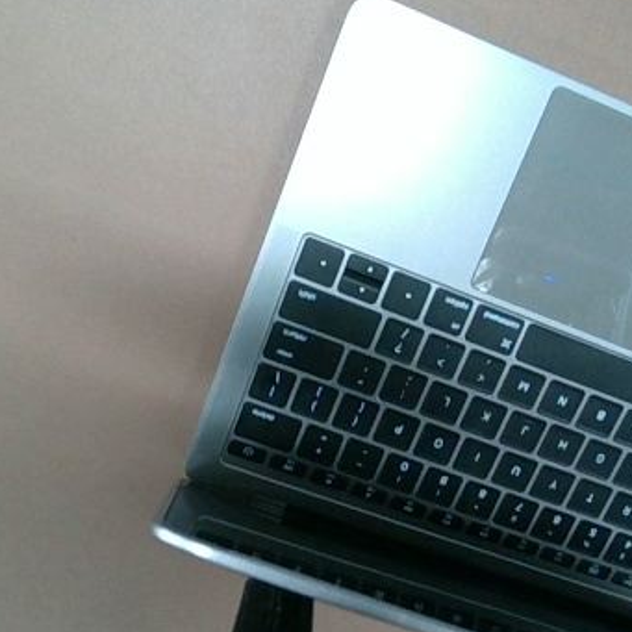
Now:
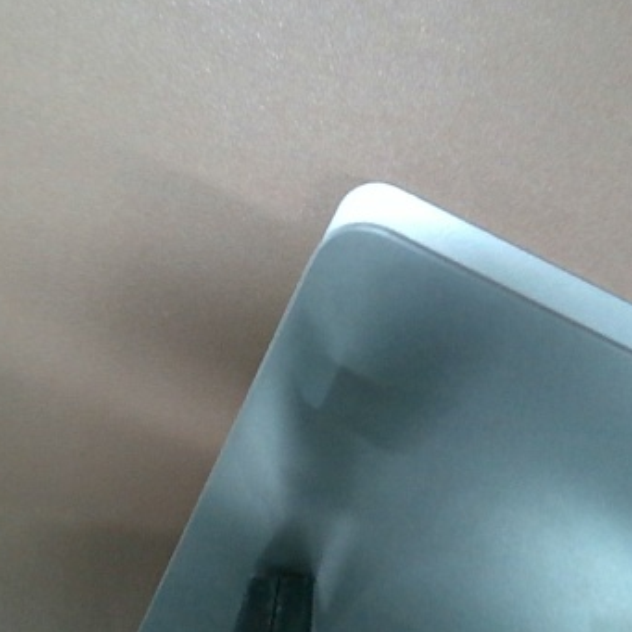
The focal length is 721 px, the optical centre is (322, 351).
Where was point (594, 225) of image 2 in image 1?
[510, 17]
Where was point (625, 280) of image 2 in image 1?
[534, 53]
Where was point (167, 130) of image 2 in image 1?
out of view
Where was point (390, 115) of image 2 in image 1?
out of view
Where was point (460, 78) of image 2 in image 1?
out of view
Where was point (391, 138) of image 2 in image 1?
out of view
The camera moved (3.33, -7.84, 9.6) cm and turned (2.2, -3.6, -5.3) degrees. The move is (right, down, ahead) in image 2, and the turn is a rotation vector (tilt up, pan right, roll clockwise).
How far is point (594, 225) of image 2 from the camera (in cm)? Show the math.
In image 1: (510, 17)
Lens distortion: small
Corrected for the turn = (510, 17) rotated by (-2.2, 3.6, 5.3) degrees = (585, 65)
Parallax in y = 65 − 225 = -160 px
Pixels from centre = 65 − 351 = -286 px
Depth = (focal length × move down − pixels from centre × move ahead) ÷ parallax = (721 × (-7.84) − (-286) × 9.6) ÷ (-160) = (-5652.64 − (-2745.6)) ÷ (-160) = -2907.04 ÷ (-160) = 18.2 cm
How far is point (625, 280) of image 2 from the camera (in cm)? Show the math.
In image 1: (534, 53)
Lens distortion: small
Corrected for the turn = (534, 53) rotated by (-2.2, 3.6, 5.3) degrees = (606, 102)
Parallax in y = 102 − 280 = -178 px
Pixels from centre = 102 − 351 = -249 px
Depth = (focal length × move down − pixels from centre × move ahead) ÷ parallax = (721 × (-7.84) − (-249) × 9.6) ÷ (-178) = (-5652.64 − (-2390.4)) ÷ (-178) = -3262.24 ÷ (-178) = 18.3 cm
